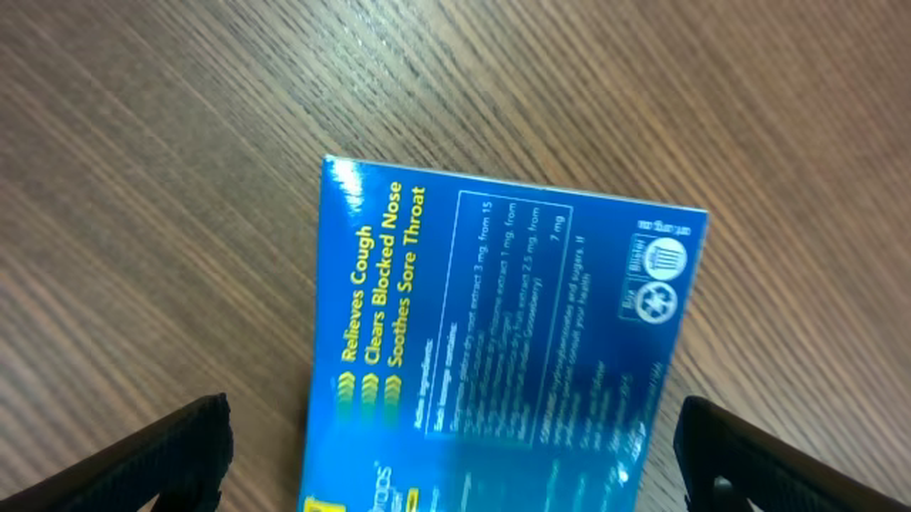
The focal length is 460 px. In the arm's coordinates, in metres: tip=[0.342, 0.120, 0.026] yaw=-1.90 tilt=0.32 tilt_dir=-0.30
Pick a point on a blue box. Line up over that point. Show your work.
Blue box: at (498, 342)
Going straight down, the gripper lands at: (452, 410)
Error right in the picture ≈ 0.009 m
Error up in the picture ≈ 0.016 m
Picture right, in the arm's axes = (cos(yaw), sin(yaw)) = (cos(-1.90), sin(-1.90)) = (-0.323, -0.946)
Picture up, in the arm's axes = (-sin(yaw), cos(yaw)) = (0.946, -0.323)
Move = error right × picture right + error up × picture up = 0.009 × (-0.323, -0.946) + 0.016 × (0.946, -0.323) = (0.012, -0.014) m
New position = tip + move = (0.342, 0.120) + (0.012, -0.014) = (0.354, 0.106) m
Length of the move = √(0.012² + (-0.014)²) = 0.018 m
Lined up to begin with (within 0.02 m)? 0.018 < 0.02, so yes
